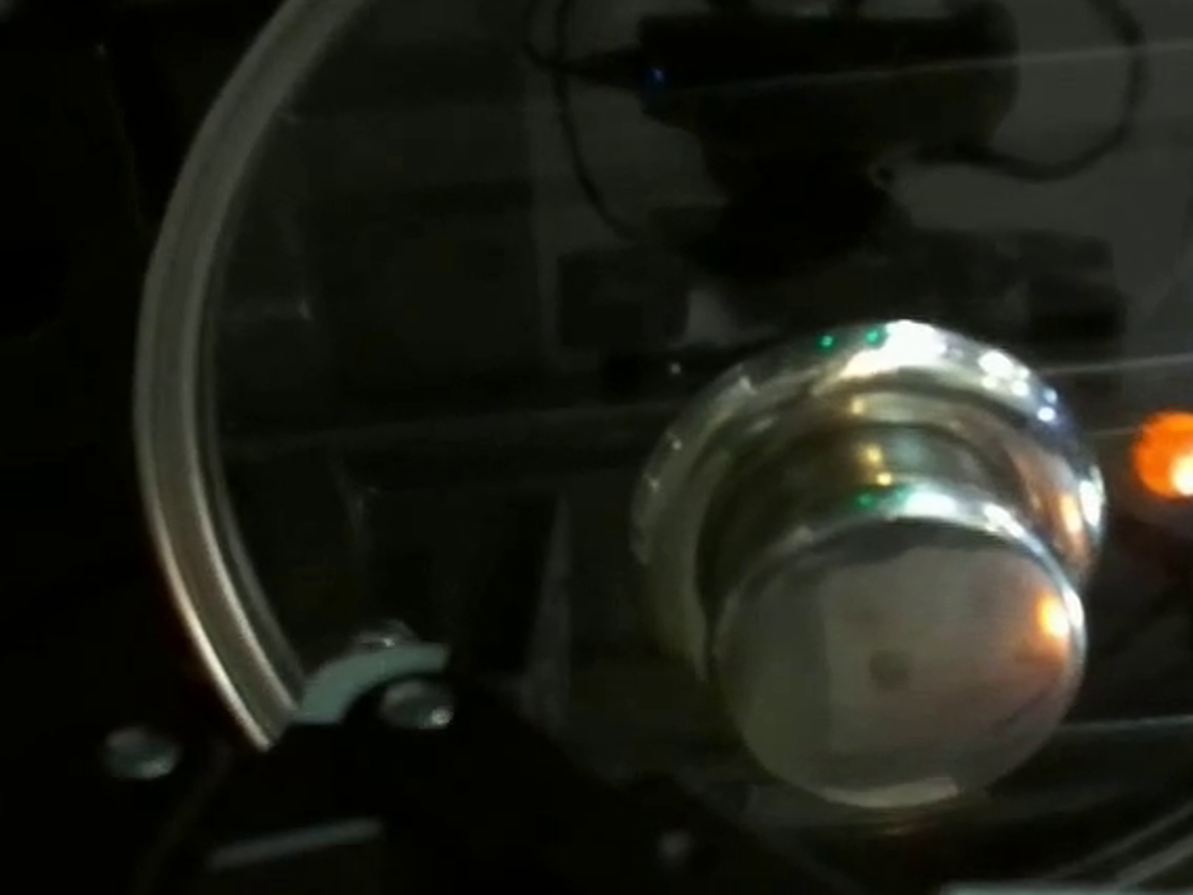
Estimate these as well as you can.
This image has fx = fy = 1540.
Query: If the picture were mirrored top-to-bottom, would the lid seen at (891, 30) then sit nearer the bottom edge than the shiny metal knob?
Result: yes
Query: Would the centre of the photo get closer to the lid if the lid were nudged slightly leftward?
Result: yes
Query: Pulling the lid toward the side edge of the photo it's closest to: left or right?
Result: right
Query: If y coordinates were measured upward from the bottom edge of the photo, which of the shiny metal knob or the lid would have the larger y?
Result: the lid
